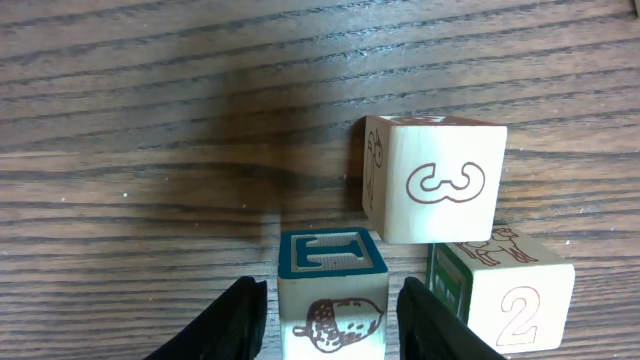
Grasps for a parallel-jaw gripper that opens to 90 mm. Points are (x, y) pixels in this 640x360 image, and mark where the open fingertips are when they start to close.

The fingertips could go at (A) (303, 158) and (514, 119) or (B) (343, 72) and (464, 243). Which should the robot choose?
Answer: A

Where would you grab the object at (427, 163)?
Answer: [[302, 149], [509, 165]]

